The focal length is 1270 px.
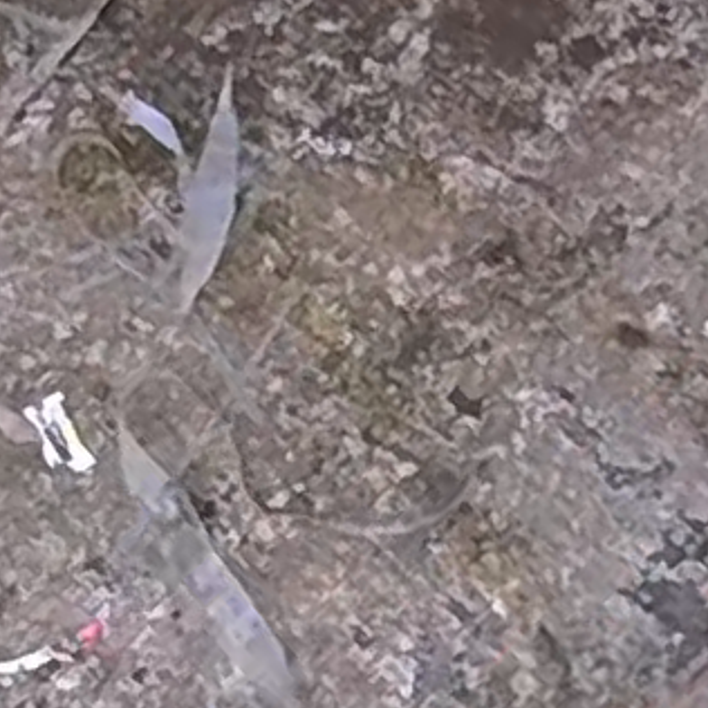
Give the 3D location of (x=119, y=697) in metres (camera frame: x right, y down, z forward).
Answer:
(-0.234, 0.343, 1.255)

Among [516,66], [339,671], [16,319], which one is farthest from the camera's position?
[516,66]

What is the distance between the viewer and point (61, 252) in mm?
1443

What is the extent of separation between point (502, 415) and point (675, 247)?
0.951 ft

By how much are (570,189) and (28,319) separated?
2.110 ft

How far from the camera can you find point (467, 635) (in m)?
1.276

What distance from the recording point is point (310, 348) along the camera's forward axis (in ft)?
4.617

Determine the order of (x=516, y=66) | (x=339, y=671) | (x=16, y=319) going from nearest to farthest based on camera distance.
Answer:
1. (x=339, y=671)
2. (x=16, y=319)
3. (x=516, y=66)

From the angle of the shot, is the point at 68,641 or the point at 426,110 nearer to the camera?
the point at 68,641

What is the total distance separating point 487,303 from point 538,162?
19.8cm

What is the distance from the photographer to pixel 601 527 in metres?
1.324

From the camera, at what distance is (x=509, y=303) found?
56.24 inches

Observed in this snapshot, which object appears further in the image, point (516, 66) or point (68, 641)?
point (516, 66)

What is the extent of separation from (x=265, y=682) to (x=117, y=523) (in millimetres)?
229

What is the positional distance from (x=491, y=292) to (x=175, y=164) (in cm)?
40.4

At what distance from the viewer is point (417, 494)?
133.7 cm

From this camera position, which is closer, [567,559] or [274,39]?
[567,559]

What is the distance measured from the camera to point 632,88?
61.31 inches

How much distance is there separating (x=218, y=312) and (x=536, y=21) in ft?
1.839

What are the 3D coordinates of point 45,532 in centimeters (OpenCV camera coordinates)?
(-32.4, 18.8, 132.2)

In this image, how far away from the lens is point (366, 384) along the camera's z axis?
1396 mm

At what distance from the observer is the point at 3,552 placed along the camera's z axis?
131.7 centimetres

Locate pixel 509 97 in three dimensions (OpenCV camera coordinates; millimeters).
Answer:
(189, -312, 1547)
